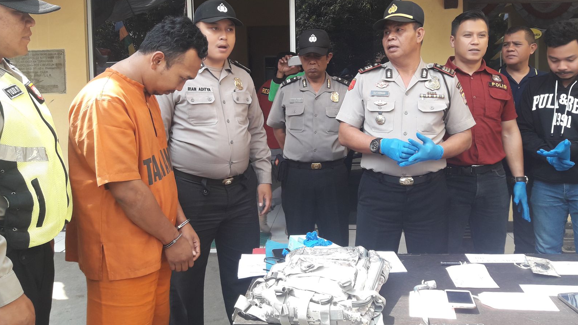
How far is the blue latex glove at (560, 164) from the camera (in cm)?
248.3
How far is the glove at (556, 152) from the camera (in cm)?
248.8
